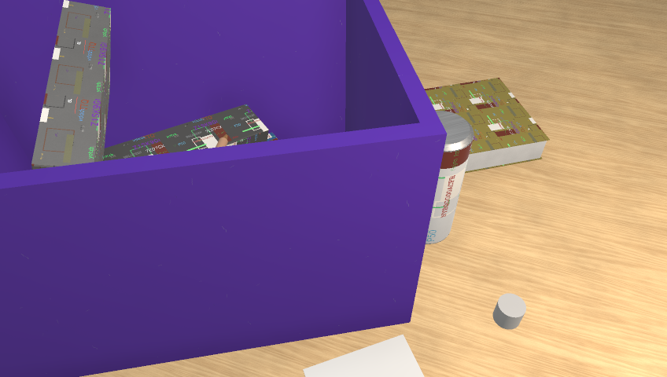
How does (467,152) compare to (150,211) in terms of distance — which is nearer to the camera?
(150,211)

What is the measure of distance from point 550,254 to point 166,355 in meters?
0.373

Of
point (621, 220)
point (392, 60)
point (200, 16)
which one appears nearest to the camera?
point (392, 60)

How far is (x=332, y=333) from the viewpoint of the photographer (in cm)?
44.1

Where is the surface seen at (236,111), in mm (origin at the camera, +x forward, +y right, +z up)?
(515, -99, 79)

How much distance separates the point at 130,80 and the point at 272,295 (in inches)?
10.92

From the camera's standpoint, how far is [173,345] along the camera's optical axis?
410mm

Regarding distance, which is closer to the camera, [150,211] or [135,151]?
[150,211]

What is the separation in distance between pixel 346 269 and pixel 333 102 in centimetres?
25.2

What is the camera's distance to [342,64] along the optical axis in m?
0.536

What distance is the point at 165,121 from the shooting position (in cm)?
55.0

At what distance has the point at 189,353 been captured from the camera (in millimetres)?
423

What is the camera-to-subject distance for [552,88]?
0.695 metres

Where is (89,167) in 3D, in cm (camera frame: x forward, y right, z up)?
(27.6, -13.4, 1.1)

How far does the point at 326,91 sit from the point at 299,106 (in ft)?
0.117

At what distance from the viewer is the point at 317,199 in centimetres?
31.4

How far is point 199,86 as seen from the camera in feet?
1.723
